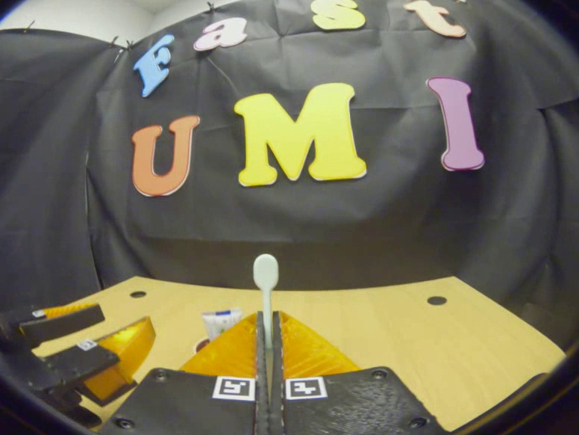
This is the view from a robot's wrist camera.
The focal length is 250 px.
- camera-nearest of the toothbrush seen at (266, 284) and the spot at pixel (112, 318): The toothbrush seen at (266, 284)
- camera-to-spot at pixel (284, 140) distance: 66.6 cm
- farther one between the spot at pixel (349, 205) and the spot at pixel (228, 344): The spot at pixel (349, 205)
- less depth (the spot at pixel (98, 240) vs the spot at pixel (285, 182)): The spot at pixel (285, 182)
